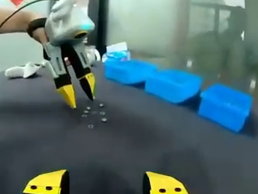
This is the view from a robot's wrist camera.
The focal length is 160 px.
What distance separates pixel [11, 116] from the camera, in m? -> 0.248 meters
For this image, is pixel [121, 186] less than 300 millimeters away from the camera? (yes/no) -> Yes
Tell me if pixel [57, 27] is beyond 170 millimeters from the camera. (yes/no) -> Yes
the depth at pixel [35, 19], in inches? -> 9.8 inches
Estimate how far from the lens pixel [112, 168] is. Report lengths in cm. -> 17.8 centimeters
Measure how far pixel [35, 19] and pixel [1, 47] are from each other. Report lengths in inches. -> 62.6 inches
